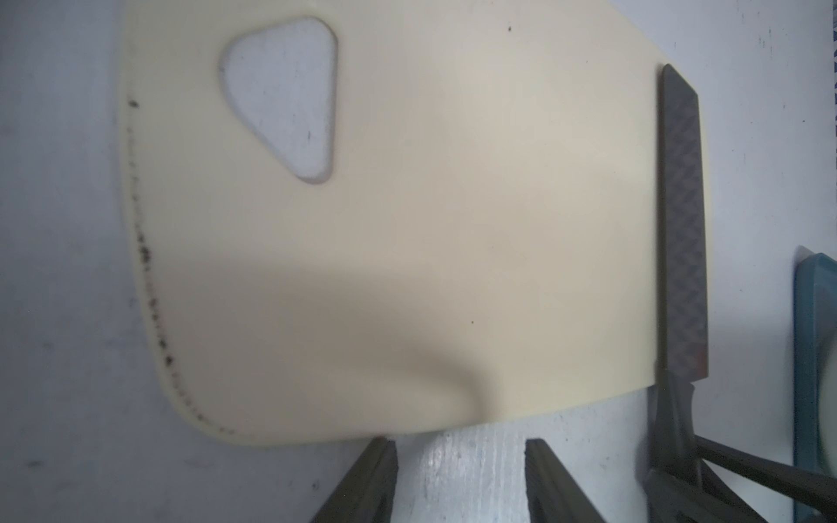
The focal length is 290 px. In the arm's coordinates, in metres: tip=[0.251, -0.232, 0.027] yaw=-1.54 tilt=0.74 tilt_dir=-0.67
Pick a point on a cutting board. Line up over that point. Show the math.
Cutting board: pixel (408, 226)
Going straight down, the gripper lands at: (412, 419)
Offset right in the image ~ -0.003 m
Offset up in the image ~ 0.063 m
Image right, in the arm's axes = (cos(yaw), sin(yaw)) = (cos(-1.54), sin(-1.54)) = (0.031, -1.000)
Image up, in the arm's axes = (-sin(yaw), cos(yaw)) = (1.000, 0.031)
Move = offset right * image right + offset up * image up = -0.003 * (0.031, -1.000) + 0.063 * (1.000, 0.031) = (0.063, 0.005) m
New position = tip + move = (0.251, -0.232) + (0.063, 0.005) = (0.314, -0.227) m
Distance to move = sqrt(0.063**2 + 0.005**2) = 0.063 m
Lined up before the move (within 0.02 m)? 0.063 >= 0.02, so no
